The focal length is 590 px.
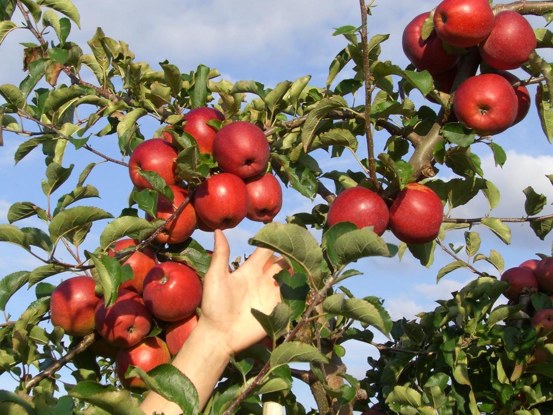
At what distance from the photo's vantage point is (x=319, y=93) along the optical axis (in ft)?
8.34

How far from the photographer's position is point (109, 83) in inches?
104

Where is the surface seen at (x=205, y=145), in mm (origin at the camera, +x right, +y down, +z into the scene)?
(-261, -231, 2177)

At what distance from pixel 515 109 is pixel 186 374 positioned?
1.42 m

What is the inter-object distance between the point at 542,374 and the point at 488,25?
1.46 metres

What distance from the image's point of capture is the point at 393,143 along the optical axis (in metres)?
2.32

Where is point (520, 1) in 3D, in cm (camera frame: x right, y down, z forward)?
(94, -79, 222)

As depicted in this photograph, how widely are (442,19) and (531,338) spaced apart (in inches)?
53.0

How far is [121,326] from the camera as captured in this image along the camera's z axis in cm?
200

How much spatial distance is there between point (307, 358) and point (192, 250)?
0.78 m

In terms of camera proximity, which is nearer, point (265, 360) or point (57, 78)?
point (265, 360)

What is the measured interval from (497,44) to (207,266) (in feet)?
4.23

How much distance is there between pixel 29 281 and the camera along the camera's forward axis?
2.11m

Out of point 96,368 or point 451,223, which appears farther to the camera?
point 451,223

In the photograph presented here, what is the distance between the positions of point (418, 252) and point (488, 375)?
2.34 feet

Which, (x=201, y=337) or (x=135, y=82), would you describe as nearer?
(x=201, y=337)

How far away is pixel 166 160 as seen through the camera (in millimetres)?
2091

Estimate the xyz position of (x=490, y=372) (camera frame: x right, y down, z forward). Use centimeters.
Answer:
(97, 75, 262)

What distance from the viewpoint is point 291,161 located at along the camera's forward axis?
2378 mm

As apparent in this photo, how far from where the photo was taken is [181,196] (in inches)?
81.9

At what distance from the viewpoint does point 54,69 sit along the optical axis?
8.54ft
